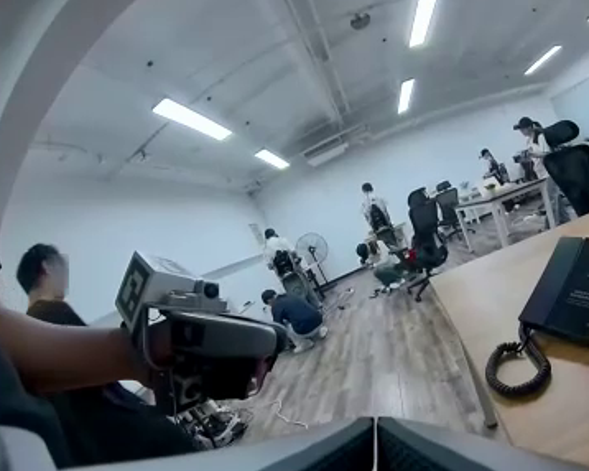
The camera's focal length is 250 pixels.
Range to point (451,112)? Measure in metres. Leave out the unit.

4.50

how far away is point (538,333) from the camera in this shot
Measure in metres. Leave out the unit.

0.23

what is distance between point (538,333) and point (451,112)
Measure in metres. Leave out the unit.

5.85

When you look at this photo, can you tell me which of the two, point (213,262) or point (191,298), is positioned farther away from the camera that took it?

point (213,262)

Point (532,307) is how far from the camera? Measure in metres. Leave out the unit.

0.25

Could you work out the distance between point (323,221) and point (213,262)? Measure in metres. Leave out the unit.

2.38

How far back from the lens is point (343,167)? Measure in metres. Leave out the unit.

5.27

